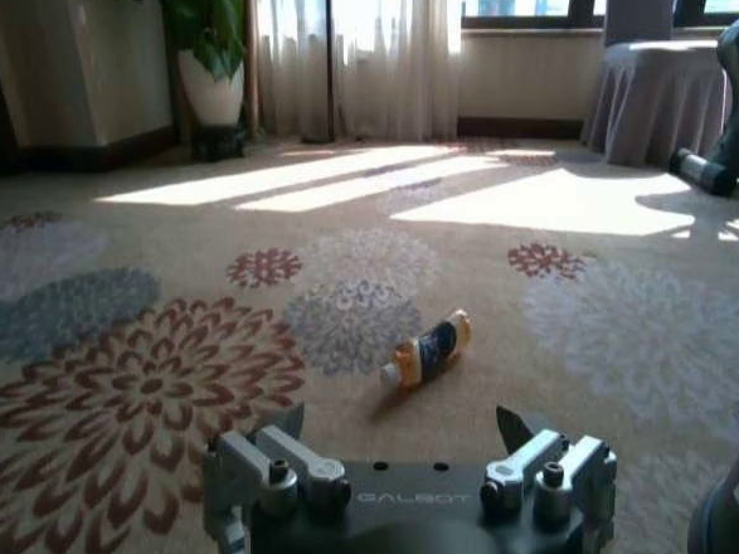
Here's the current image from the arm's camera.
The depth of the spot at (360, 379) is 2.6 feet.
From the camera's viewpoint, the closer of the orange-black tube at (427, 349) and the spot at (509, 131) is the orange-black tube at (427, 349).
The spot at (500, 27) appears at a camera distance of 8.5 feet.
